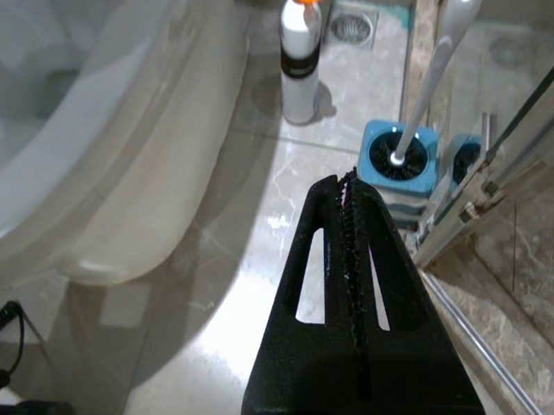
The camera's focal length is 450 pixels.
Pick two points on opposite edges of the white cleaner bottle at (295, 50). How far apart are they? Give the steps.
Real size ≈ 5.5 cm
Opposite edges: (281, 50), (319, 50)
Size in the image = 319 − 281 = 38 px
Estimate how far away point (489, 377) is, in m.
0.589
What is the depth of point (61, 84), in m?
0.585
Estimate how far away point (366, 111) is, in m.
0.794
